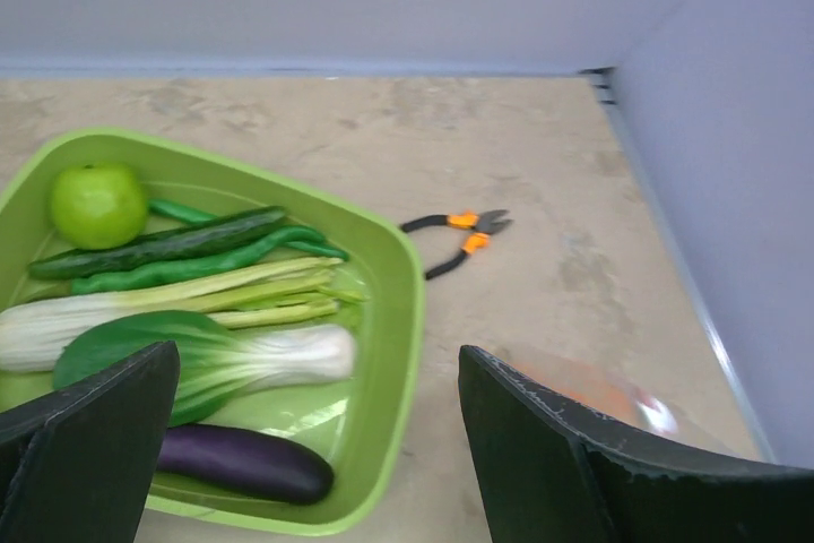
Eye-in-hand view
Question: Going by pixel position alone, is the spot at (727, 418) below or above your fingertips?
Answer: below

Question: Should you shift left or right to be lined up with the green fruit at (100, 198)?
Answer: left

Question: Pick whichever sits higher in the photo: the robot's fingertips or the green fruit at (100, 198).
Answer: the green fruit at (100, 198)

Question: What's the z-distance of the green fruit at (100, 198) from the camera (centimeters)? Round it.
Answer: 40

